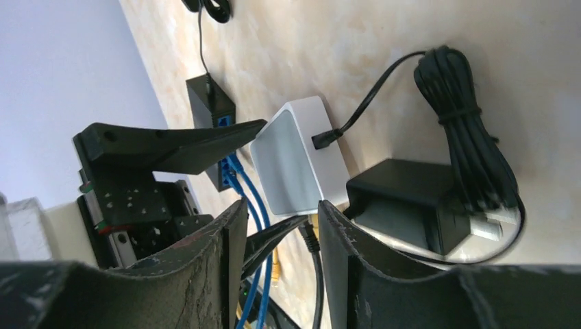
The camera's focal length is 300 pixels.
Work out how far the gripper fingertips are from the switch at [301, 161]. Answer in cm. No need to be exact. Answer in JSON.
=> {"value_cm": 4}
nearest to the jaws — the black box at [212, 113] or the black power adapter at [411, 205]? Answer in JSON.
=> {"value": "black power adapter"}
